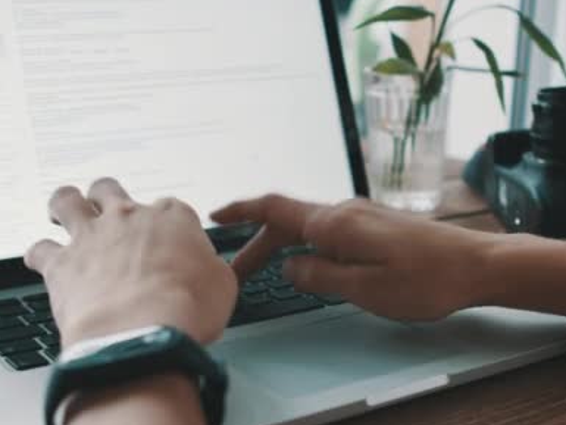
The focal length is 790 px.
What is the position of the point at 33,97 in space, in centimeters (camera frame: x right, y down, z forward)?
(-20, -9, 65)

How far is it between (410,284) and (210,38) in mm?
316

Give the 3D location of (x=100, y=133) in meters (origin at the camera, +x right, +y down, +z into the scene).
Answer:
(-0.15, -0.07, 0.67)

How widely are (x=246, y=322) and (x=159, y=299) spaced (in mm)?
143

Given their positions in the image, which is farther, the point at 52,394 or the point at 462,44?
the point at 462,44

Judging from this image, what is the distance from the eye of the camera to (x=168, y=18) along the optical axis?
0.70m

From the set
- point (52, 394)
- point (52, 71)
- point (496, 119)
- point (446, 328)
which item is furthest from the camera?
point (496, 119)

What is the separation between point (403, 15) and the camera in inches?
34.9

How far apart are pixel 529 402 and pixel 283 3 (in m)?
0.46

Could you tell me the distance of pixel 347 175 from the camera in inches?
31.2

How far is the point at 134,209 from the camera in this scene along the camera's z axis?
0.54 meters

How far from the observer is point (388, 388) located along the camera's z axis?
455mm

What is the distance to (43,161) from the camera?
2.13 ft

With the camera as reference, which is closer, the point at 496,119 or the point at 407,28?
the point at 496,119

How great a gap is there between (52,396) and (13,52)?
1.22 feet

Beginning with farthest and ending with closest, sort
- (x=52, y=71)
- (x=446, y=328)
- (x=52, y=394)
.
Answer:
(x=52, y=71), (x=446, y=328), (x=52, y=394)

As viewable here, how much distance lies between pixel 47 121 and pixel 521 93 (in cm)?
110

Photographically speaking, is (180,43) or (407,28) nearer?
(180,43)

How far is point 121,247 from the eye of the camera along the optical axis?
49 centimetres

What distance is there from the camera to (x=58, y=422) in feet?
1.25

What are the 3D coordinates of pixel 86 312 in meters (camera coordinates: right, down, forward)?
(-0.10, 0.05, 0.42)

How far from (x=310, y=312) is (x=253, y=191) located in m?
0.18

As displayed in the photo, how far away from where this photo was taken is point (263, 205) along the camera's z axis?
0.60 meters
